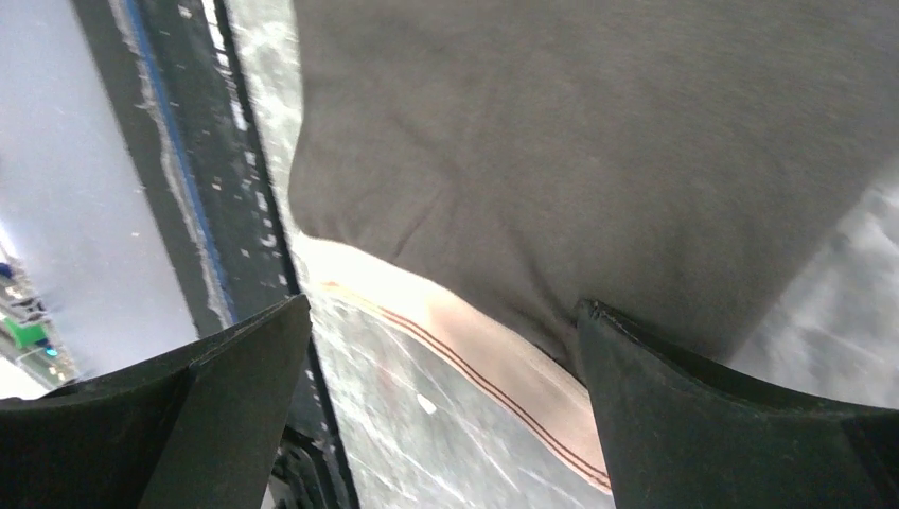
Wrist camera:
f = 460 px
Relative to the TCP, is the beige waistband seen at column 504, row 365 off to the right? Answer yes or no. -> Yes.
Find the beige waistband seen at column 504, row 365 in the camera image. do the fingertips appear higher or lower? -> Higher.
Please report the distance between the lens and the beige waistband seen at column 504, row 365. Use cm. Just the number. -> 17.8
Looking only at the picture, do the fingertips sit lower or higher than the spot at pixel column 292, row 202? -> Lower.
